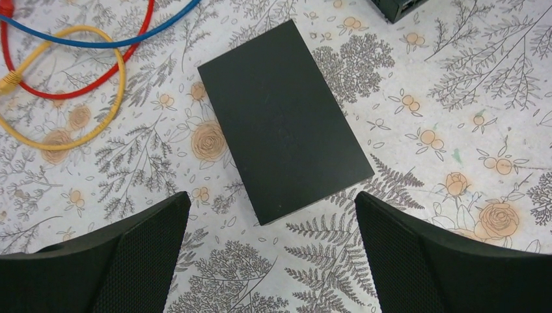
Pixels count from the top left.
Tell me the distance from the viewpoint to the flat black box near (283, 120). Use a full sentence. The distance between the lens and the flat black box near (283, 120) is 0.24 meters.
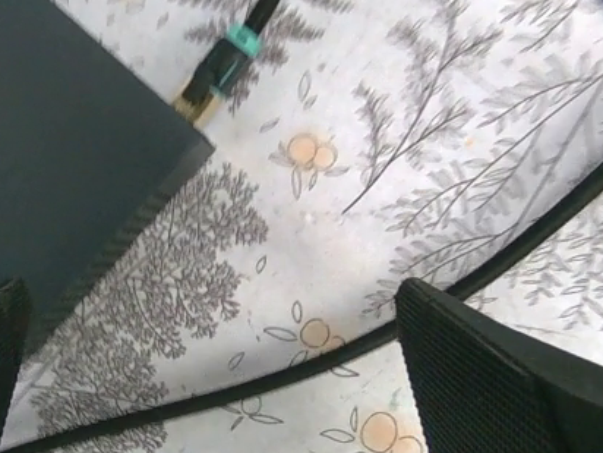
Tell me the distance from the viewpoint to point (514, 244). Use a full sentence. The distance between the lens and point (514, 244) is 0.21 meters.
